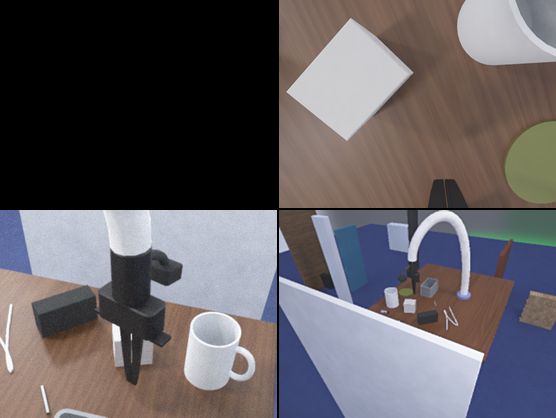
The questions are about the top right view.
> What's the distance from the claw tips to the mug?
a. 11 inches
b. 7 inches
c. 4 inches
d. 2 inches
b
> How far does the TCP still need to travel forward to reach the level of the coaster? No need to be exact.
2 inches
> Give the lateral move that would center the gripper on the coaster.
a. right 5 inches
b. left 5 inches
a
